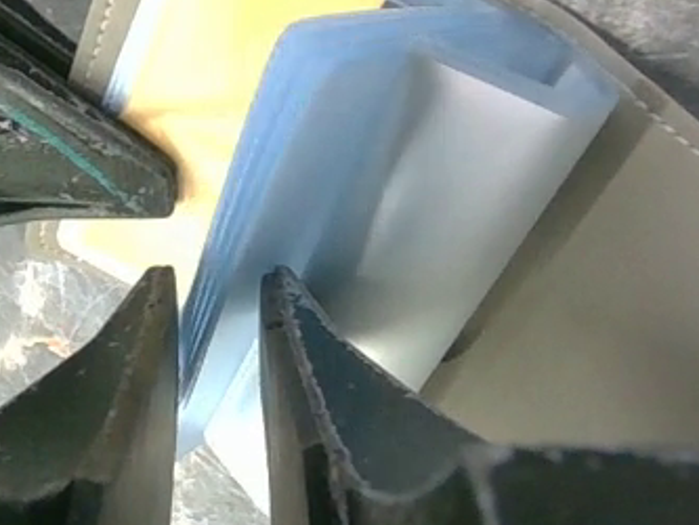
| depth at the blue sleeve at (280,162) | 5.2 inches |
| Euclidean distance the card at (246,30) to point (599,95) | 2.4 inches |
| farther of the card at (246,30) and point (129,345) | the card at (246,30) |
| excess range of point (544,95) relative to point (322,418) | 2.1 inches |
